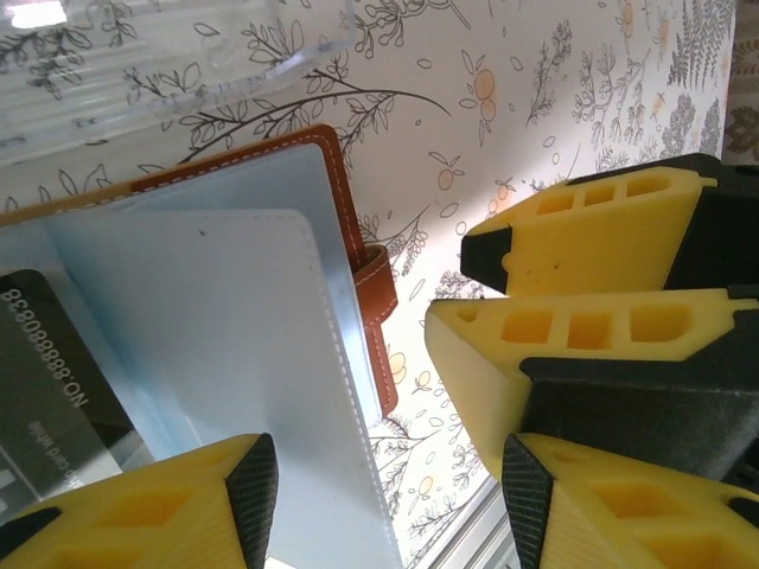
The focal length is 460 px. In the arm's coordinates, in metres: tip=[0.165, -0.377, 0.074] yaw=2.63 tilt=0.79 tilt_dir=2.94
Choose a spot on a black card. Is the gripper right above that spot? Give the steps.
Black card: at (50, 385)
Spot straight below the gripper: (250, 370)
Offset right in the picture ≈ -0.049 m
Offset up in the picture ≈ 0.016 m (as if seen from straight overhead; perspective puts the point's pixel below the landing spot)
Picture right, in the arm's axes = (cos(yaw), sin(yaw)) = (cos(2.63), sin(2.63)) = (-0.872, 0.490)
Picture up, in the arm's axes = (-sin(yaw), cos(yaw)) = (-0.490, -0.872)
Move = offset right × picture right + offset up × picture up = -0.049 × (-0.872, 0.490) + 0.016 × (-0.490, -0.872) = (0.035, -0.038) m
New position = tip + move = (0.165, -0.377) + (0.035, -0.038) = (0.200, -0.415) m
Distance to move = √(0.035² + (-0.038)²) = 0.052 m
Lined up (within 0.02 m)? 0.052 ≥ 0.02, so no
